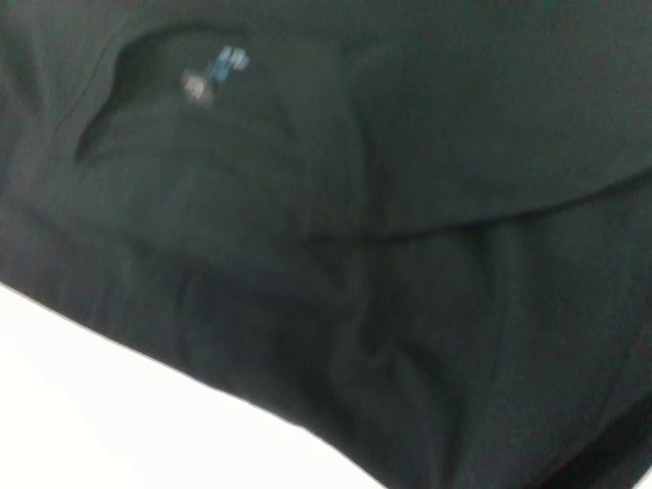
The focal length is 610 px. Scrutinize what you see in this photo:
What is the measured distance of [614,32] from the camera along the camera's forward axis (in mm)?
270

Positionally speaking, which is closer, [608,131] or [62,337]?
[608,131]

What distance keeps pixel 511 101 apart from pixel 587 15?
0.050 meters

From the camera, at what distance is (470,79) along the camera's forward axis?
288mm

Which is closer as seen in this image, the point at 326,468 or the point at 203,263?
the point at 326,468

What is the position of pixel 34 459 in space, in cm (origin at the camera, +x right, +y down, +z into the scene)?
(-15.0, 10.8, 31.4)

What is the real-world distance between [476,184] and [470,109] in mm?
38

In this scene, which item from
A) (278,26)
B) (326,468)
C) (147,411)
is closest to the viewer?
(326,468)

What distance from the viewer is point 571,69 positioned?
0.273 meters

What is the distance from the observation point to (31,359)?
0.335m

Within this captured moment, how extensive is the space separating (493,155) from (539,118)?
25 millimetres

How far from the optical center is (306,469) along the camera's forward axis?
0.842 ft

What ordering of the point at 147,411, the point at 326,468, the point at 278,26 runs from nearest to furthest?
1. the point at 326,468
2. the point at 147,411
3. the point at 278,26

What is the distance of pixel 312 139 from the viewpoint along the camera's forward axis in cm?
30.4

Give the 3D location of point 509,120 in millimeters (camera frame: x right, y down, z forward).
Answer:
(79, -56, 276)

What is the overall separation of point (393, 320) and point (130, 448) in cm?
14.0

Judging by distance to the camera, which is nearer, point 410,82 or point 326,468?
point 326,468

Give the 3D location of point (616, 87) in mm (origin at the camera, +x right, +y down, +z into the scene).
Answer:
(120, -67, 263)

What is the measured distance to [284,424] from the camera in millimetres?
267

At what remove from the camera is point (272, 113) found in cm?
32.2

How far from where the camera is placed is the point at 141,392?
0.300 m

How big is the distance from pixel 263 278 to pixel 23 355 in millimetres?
152
